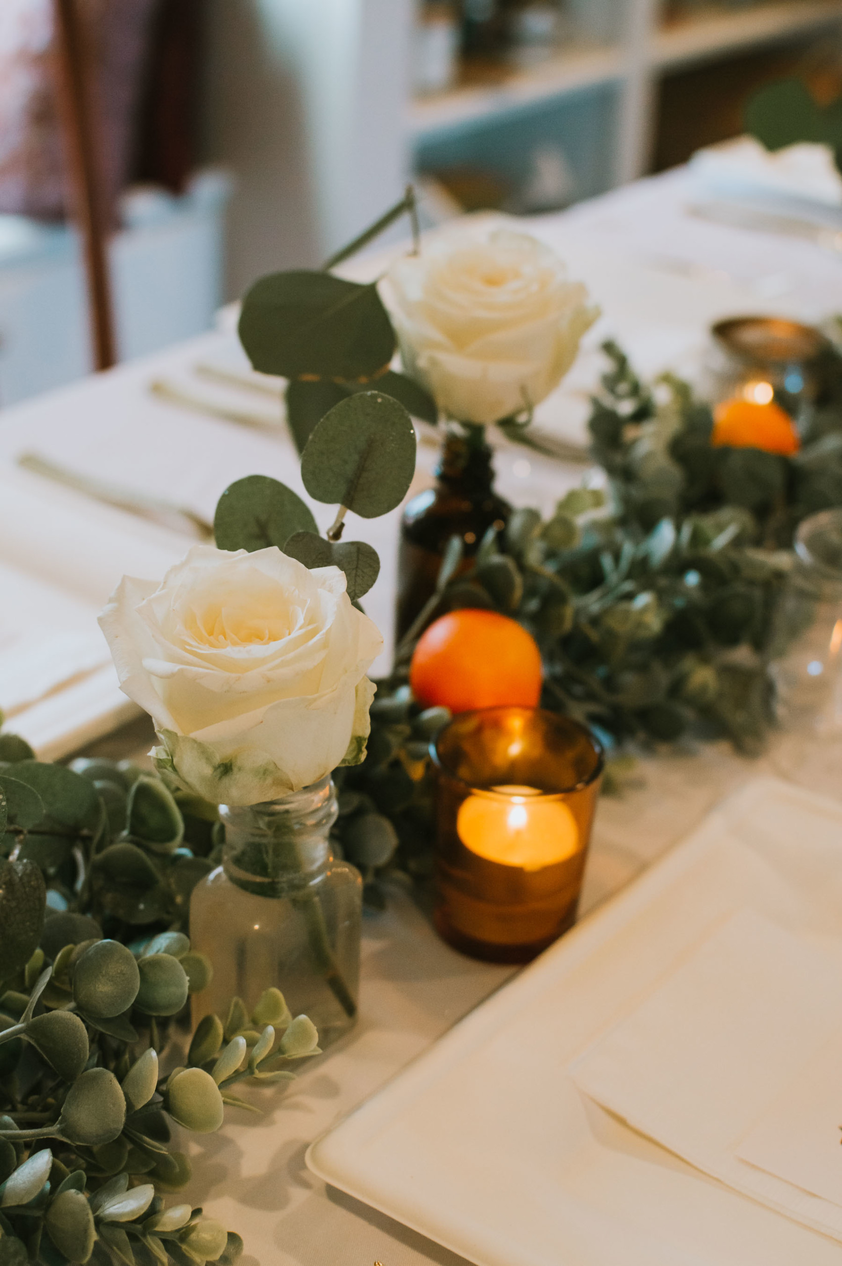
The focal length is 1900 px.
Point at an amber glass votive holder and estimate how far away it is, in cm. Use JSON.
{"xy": [510, 830], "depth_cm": 63.5}
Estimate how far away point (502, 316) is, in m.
0.670
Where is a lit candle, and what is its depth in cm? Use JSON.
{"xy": [518, 827], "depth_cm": 63.4}
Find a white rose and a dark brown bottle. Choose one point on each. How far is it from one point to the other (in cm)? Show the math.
White rose: at (245, 670), depth ≈ 50.7 cm
Dark brown bottle: at (446, 520), depth ≈ 73.7 cm
Difference in the image plane ≈ 7.8 cm
Depth difference = 73.7 - 50.7 = 23.0 cm
Total distance = sqrt(difference in the image plane^2 + depth difference^2) = sqrt(7.8^2 + 23.0^2) = 24.3 cm
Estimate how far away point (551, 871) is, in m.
0.634
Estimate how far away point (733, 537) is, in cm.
78.2
